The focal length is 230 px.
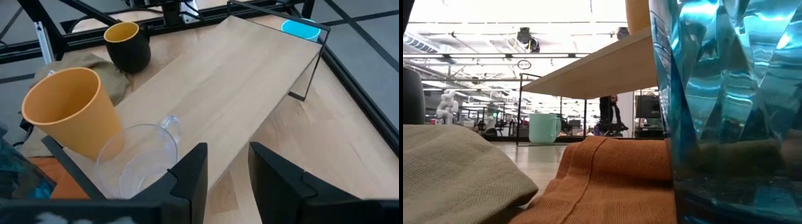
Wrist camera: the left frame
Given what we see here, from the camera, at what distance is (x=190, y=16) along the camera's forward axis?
73.1 cm

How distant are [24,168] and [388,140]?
640 mm

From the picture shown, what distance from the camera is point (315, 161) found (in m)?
0.414

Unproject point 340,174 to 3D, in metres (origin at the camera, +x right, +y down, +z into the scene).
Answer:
(0.249, 0.110, 0.394)

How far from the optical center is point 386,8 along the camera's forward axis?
2106 mm

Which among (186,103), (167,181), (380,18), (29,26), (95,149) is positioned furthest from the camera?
(29,26)

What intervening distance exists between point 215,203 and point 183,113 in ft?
0.571

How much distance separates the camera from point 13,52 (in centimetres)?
75.5

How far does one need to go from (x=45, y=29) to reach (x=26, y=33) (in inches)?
98.47

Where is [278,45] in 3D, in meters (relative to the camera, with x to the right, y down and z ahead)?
(0.142, -0.119, 0.403)

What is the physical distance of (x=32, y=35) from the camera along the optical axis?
8.323 feet

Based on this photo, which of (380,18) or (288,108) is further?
(380,18)

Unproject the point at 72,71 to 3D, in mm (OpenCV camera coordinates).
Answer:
(-142, -46, 259)

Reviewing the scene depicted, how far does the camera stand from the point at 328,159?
41.3 cm

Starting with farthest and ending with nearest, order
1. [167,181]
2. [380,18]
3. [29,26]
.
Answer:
[29,26] > [380,18] > [167,181]

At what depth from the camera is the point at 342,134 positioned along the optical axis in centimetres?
43.9

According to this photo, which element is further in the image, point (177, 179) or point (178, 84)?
point (178, 84)

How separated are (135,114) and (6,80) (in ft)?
7.947

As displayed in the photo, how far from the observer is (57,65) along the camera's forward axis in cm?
64.2

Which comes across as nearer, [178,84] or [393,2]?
[178,84]

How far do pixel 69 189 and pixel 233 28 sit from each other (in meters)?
0.438

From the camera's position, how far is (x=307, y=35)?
1.639ft

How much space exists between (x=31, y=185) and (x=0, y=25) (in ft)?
10.883
